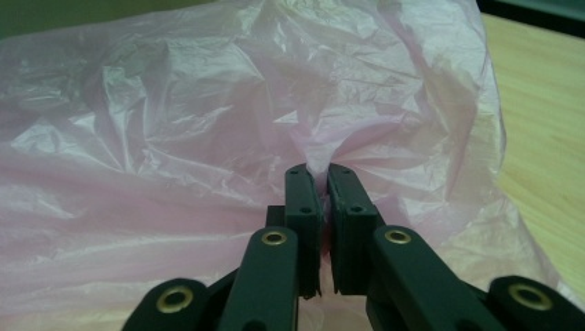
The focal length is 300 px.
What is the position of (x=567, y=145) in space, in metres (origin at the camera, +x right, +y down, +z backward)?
(0.183, -0.013, -0.198)

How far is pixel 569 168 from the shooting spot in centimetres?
18.3

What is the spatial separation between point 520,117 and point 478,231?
0.136 metres

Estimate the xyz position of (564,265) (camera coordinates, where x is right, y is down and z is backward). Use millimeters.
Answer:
(129, 47, -140)

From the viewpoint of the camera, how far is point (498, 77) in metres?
0.249

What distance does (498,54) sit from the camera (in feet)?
0.905

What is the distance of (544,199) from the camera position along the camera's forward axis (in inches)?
6.55

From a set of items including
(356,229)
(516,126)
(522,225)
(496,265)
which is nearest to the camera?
(356,229)

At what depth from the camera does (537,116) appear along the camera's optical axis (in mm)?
217

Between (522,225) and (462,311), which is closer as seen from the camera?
(462,311)

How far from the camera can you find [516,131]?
0.204 meters

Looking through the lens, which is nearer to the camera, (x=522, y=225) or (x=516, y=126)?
(x=522, y=225)

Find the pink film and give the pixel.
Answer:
(318,162)

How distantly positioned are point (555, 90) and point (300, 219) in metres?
0.281

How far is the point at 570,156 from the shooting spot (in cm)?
19.1

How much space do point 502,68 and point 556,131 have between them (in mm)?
81

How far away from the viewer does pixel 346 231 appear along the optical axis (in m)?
0.073

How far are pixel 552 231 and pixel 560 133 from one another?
9.3 cm
